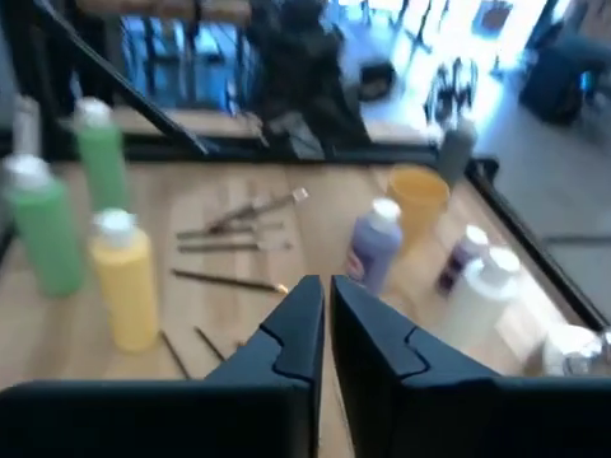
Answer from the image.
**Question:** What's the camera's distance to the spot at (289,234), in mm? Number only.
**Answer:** 601

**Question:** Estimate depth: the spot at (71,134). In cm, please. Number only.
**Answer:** 63.4

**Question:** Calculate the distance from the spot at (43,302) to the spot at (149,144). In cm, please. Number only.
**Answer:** 34.3

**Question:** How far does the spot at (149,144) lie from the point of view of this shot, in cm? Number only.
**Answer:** 70.8

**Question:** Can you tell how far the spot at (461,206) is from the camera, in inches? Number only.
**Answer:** 28.5

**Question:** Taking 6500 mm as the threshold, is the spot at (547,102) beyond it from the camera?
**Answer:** no

